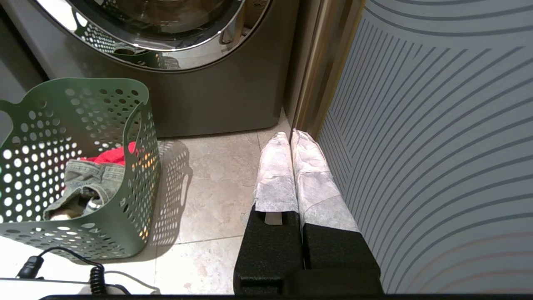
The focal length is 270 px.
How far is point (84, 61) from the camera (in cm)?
69.0
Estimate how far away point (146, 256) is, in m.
0.699
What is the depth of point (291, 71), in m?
0.887
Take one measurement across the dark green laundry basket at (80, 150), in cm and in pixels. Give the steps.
Real span: about 41.5 cm
Opposite edges: (80, 78), (80, 253)
Span in the image = 253 - 78 = 175 px
